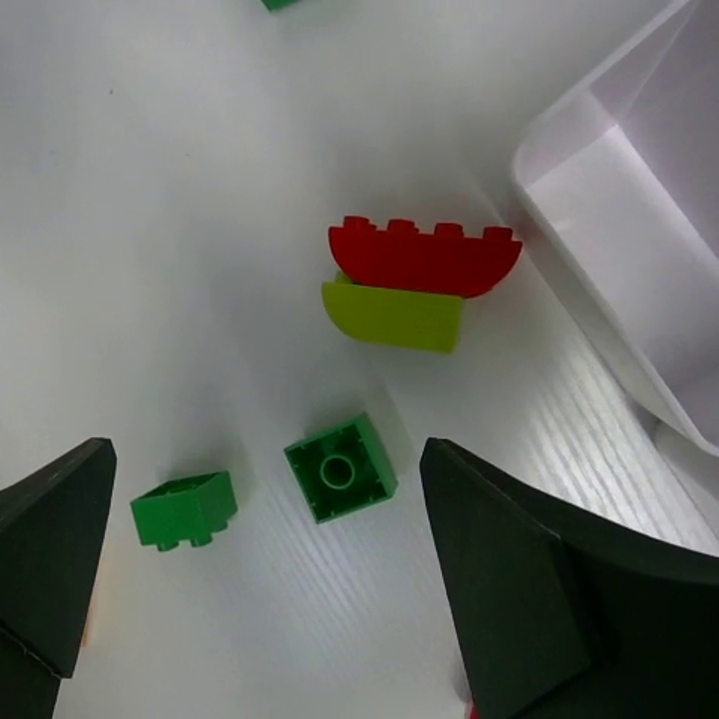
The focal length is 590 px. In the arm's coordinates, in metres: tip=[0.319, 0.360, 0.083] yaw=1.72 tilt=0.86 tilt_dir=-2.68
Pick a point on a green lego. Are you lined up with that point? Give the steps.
Green lego: at (342, 468)
Spot straight below the gripper: (347, 409)
Error right in the picture ≈ 0.001 m
Error up in the picture ≈ -0.021 m
Picture right, in the arm's axes = (cos(yaw), sin(yaw)) = (cos(1.72), sin(1.72)) = (-0.149, 0.989)
Picture up, in the arm's axes = (-sin(yaw), cos(yaw)) = (-0.989, -0.149)
Move = error right × picture right + error up × picture up = 0.001 × (-0.149, 0.989) + (-0.021) × (-0.989, -0.149) = (0.021, 0.004) m
Goal = tip + move = (0.319, 0.360) + (0.021, 0.004) = (0.340, 0.364) m
Distance to move = √(0.021² + 0.004²) = 0.021 m
Lined up (within 0.02 m)? 0.021 ≥ 0.02, so no
